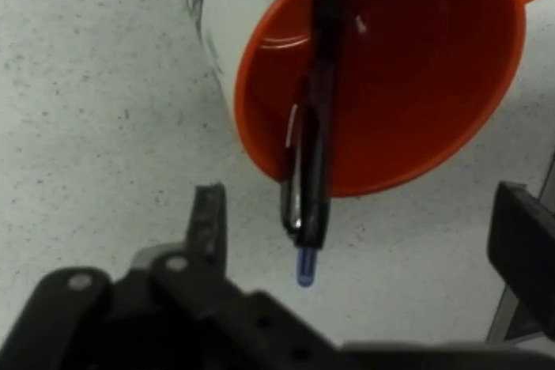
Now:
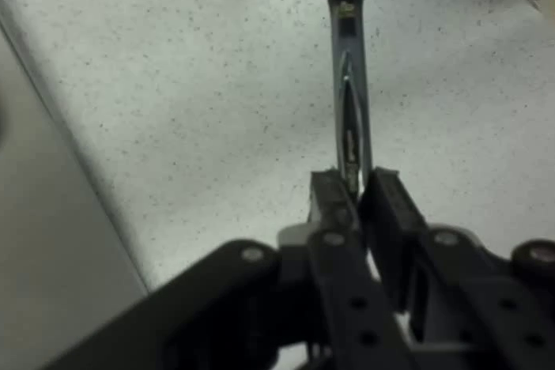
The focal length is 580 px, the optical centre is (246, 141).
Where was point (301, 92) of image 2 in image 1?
[26, 166]
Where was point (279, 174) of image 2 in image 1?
out of view
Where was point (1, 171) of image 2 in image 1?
out of view
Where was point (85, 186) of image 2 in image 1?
out of view
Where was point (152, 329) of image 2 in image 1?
on the gripper
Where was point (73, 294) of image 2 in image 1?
out of view
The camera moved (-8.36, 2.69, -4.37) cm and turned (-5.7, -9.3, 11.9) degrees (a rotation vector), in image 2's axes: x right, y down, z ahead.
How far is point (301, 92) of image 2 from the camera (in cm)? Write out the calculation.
Same point in image 1: (26, 166)
Lens distortion: small
Corrected for the turn = (26, 166) rotated by (5.7, 9.3, -11.9) degrees = (132, 142)
Parallax in x = 132 - 301 = -169 px
Pixels from centre = 132 - 246 = -114 px
Depth = (focal length × move right - pixels from centre × move ahead) / parallax = (580 × (-8.36) - (-114) × (-4.37)) / (-169) = (-4848.8 - 498.18) / (-169) = -5346.98 / (-169) = 31.6 cm
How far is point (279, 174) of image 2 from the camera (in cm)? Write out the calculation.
Same point in image 1: out of view, so can't triangulate
Depth by eye ≈ 35.0 cm
